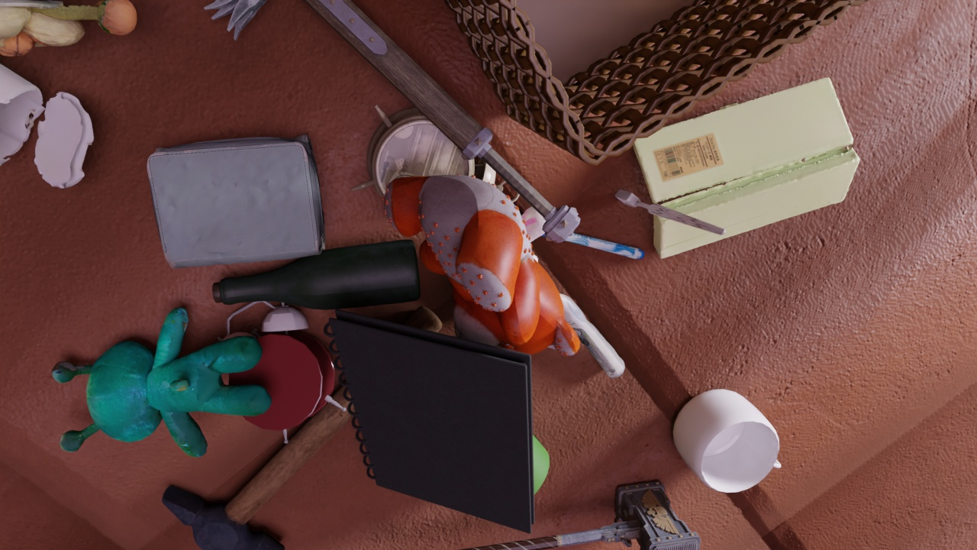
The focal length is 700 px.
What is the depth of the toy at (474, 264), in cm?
54.7
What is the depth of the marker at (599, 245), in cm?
66.2
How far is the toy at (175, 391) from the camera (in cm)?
59.1
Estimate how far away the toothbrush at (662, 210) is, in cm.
57.5
